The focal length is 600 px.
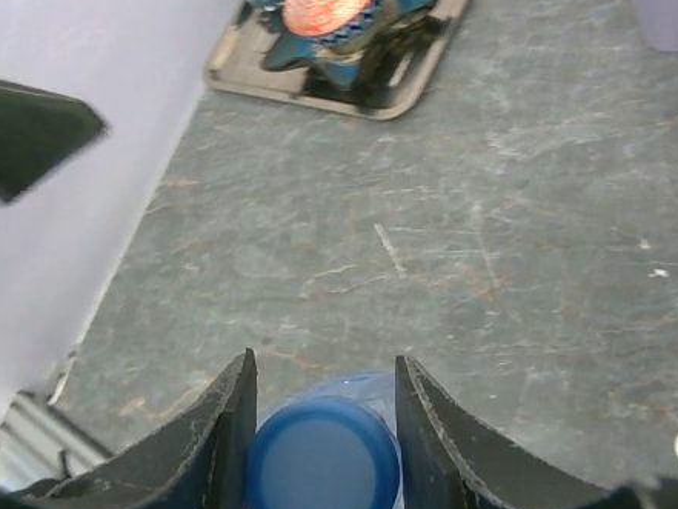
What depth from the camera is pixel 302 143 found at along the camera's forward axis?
2.257 feet

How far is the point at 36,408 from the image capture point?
29.36 inches

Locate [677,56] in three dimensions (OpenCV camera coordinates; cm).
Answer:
(28.1, -16.5, 50.4)

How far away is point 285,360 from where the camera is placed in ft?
1.925

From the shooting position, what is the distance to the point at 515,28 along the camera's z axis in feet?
1.964

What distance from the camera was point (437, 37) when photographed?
2.082 ft

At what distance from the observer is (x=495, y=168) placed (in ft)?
1.803

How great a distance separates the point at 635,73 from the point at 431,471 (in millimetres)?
525

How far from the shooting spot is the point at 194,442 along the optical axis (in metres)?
0.090

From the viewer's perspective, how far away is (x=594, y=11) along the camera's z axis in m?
0.561

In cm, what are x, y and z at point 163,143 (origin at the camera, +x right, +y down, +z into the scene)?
(-24.1, -15.2, 83.2)

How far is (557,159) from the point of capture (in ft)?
1.718

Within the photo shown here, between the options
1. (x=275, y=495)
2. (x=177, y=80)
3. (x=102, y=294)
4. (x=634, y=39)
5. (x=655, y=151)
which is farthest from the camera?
(x=177, y=80)

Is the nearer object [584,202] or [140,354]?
[584,202]

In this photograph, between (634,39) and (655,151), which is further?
(634,39)

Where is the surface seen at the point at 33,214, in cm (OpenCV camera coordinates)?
(-38.2, -5.0, 74.7)

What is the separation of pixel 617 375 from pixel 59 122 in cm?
39.6

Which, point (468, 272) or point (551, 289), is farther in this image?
point (468, 272)

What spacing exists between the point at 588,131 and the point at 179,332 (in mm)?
466

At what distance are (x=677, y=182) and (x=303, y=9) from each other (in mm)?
423

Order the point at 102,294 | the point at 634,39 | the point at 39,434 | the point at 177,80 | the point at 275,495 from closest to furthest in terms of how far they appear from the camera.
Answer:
the point at 275,495
the point at 634,39
the point at 39,434
the point at 102,294
the point at 177,80

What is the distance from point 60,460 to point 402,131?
0.542 meters

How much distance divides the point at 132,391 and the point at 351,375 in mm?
286
